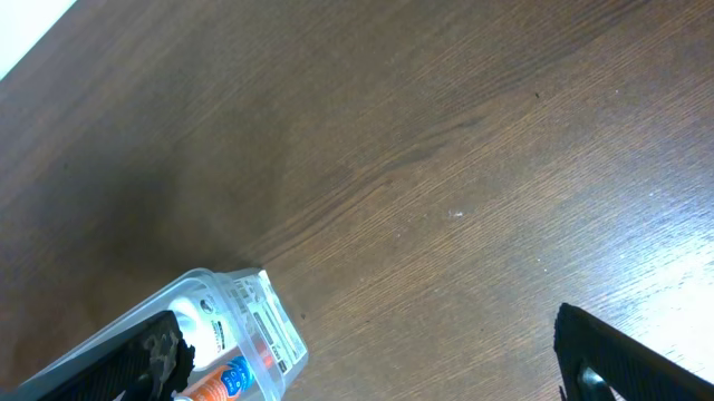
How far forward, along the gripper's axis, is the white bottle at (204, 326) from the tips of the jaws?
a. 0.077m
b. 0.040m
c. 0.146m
c. 0.146m
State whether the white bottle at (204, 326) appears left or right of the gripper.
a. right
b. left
b. left
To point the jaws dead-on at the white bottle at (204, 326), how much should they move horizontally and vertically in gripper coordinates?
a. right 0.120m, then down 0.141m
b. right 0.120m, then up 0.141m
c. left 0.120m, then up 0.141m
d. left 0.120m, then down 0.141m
d. left 0.120m, then down 0.141m
